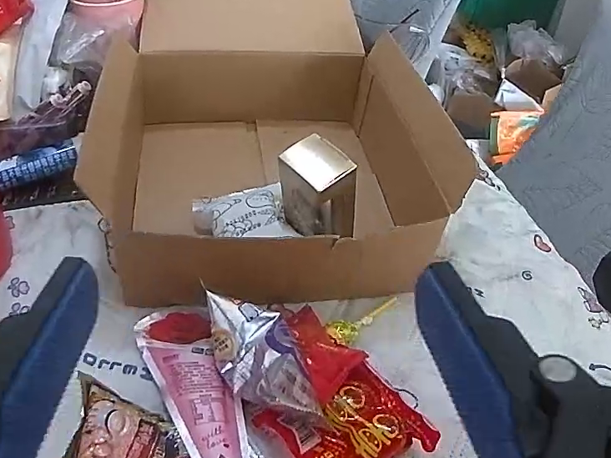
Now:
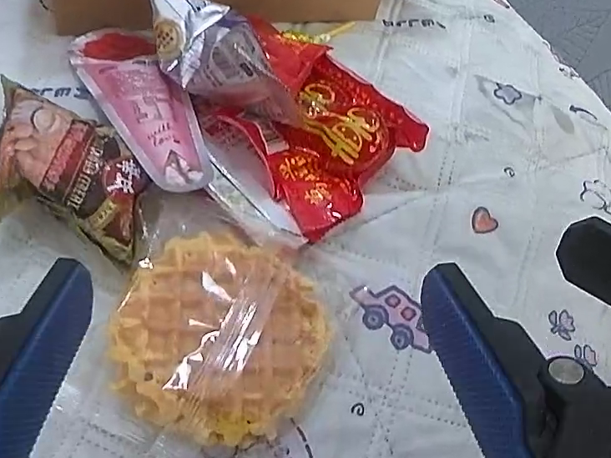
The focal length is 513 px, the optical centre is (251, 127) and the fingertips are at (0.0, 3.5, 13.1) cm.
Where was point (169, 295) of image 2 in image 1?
out of view
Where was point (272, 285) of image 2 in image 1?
out of view
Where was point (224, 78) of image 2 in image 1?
[270, 397]
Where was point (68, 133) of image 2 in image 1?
[136, 437]
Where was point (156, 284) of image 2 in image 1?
out of view
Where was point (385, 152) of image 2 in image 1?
[401, 449]
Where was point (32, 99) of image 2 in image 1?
[106, 400]
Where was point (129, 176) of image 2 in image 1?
out of view
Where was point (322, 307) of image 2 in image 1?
out of view
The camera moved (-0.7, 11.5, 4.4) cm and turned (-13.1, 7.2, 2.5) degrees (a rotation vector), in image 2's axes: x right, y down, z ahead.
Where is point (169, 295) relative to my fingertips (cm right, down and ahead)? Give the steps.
In image 1: out of view, so can't triangulate
Depth by eye: about 18.8 cm
Right of the camera: about -3.2 cm
Down from the camera: about 6.5 cm
Offset = (right, down, depth) - fingertips = (-3.2, 6.5, 18.8) - (0.0, 3.5, 13.1) = (-3.2, 3.0, 5.7) cm
Between the fingers? no
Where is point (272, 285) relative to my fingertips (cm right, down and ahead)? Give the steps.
In image 1: out of view, so can't triangulate
Depth by eye: about 20.1 cm
Right of the camera: about 0.8 cm
Down from the camera: about 6.4 cm
Offset = (right, down, depth) - fingertips = (0.8, 6.4, 20.1) - (0.0, 3.5, 13.1) = (0.8, 2.9, 7.0) cm
Between the fingers? no
